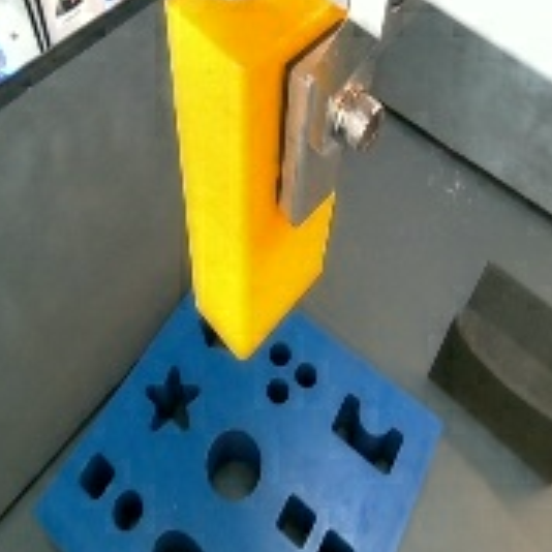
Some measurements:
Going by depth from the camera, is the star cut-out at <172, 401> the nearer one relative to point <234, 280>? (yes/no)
No
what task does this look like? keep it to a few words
Shape insertion into a board
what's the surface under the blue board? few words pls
Plain grey flat surface
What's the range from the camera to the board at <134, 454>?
From the lens, the board at <134, 454> is about 37.5 cm away.
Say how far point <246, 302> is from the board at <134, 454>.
Measured point to point, point <246, 302> and the board at <134, 454> are 25.5 cm apart.
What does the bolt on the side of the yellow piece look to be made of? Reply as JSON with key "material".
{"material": "metal"}
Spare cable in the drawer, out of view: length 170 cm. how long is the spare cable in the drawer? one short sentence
The spare cable is 170 cm long.
